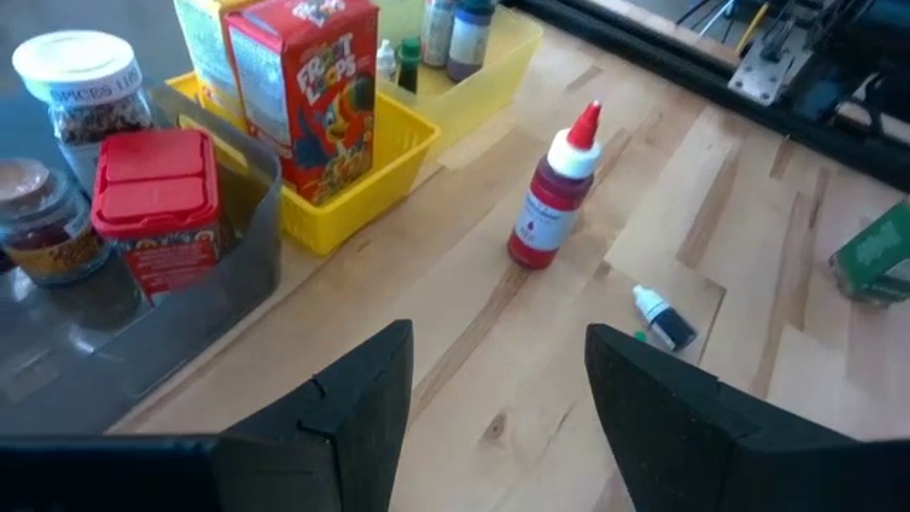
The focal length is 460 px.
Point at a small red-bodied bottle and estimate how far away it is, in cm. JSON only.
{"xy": [563, 175], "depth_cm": 25.8}
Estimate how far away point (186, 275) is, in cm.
21.4
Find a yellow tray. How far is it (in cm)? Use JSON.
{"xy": [320, 226], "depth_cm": 25.8}
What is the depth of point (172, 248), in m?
0.20
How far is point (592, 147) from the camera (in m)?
0.26
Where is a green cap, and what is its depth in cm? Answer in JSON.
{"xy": [408, 54], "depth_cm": 36.0}
